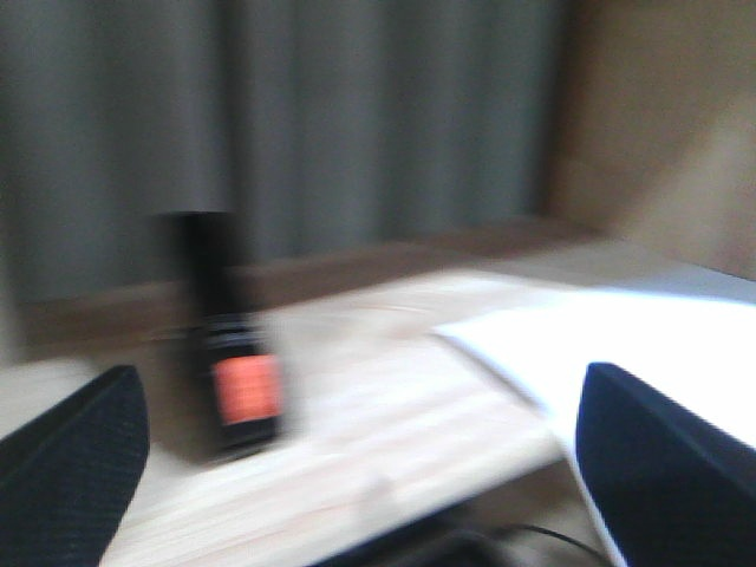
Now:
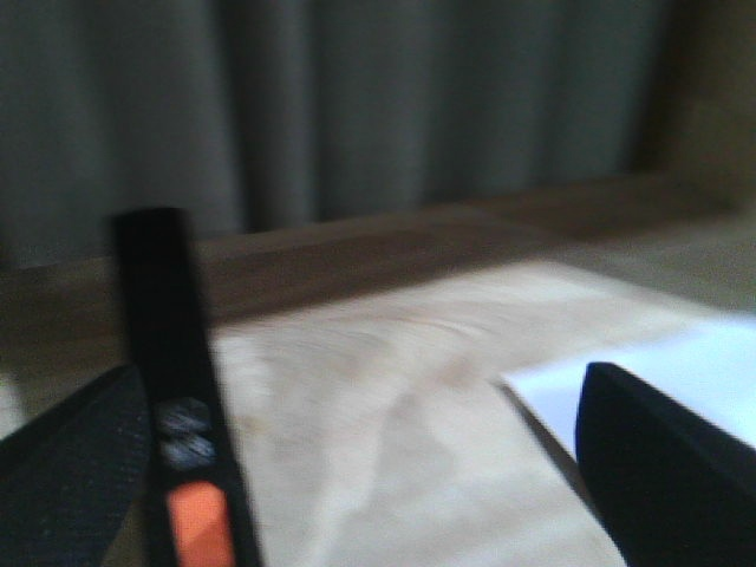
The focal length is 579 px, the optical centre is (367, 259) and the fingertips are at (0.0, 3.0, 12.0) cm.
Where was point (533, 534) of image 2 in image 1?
[462, 405]
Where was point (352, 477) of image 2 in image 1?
[338, 387]
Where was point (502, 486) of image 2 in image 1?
[439, 384]
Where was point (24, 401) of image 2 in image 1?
[95, 366]
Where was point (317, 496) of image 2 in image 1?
[318, 398]
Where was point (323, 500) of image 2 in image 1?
[322, 399]
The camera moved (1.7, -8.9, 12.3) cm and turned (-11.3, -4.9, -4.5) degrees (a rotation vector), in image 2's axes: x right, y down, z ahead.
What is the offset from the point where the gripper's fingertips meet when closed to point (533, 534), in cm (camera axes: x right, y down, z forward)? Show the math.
Same point in image 1: (462, 405)
Lens distortion: small
Corrected for the turn = (462, 405) rotated by (11.3, 4.9, 4.5) degrees = (503, 298)
Parallax in y = 298 − 534 = -236 px
Pixels from centre = 298 − 259 = 39 px
Depth = (focal length × move down − pixels from centre × move ahead) ÷ parallax = (579 × (-8.9) − 39 × 12.3) ÷ (-236) = (-5153.1 − 479.7) ÷ (-236) = -5632.8 ÷ (-236) = 23.9 cm
Right of the camera ≈ 6.8 cm
Down from the camera ≈ 11.2 cm
From the fingertips = (right, down, depth) − fingertips = (6.8, 11.2, 23.9) − (0.0, 3.0, 12.0) = (6.8, 8.2, 11.9) cm
Between the fingers? no
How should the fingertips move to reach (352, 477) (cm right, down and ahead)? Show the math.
Same point in image 1: (338, 387)
Lens distortion: small
Corrected for the turn = (338, 387) rotated by (11.3, 4.9, 4.5) degrees = (382, 270)
Parallax in y = 270 − 477 = -207 px
Pixels from centre = 270 − 259 = 11 px
Depth = (focal length × move down − pixels from centre × move ahead) ÷ parallax = (579 × (-8.9) − 11 × 12.3) ÷ (-207) = (-5153.1 − 135.3) ÷ (-207) = -5288.4 ÷ (-207) = 25.5 cm
Right of the camera = (x − centre x) × depth ÷ focal length = (352 − 367) × 25.5 ÷ 579 = -0.7 cm
Down from the camera = (y − centre y) × depth ÷ focal length = (477 − 259) × 25.5 ÷ 579 = 9.6 cm
From the fingertips = (right, down, depth) − fingertips = (-0.7, 9.6, 25.5) − (0.0, 3.0, 12.0) = (-0.7, 6.6, 13.5) cm
Between the fingers? no
